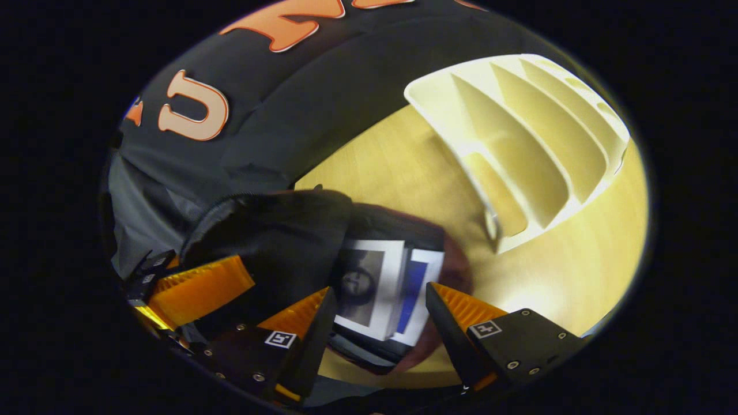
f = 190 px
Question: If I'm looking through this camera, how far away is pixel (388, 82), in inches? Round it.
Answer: Around 13 inches.

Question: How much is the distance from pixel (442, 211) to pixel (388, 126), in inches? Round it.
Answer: About 13 inches, straight-line.

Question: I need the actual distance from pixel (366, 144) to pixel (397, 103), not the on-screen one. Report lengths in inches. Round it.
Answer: Just about 6 inches.

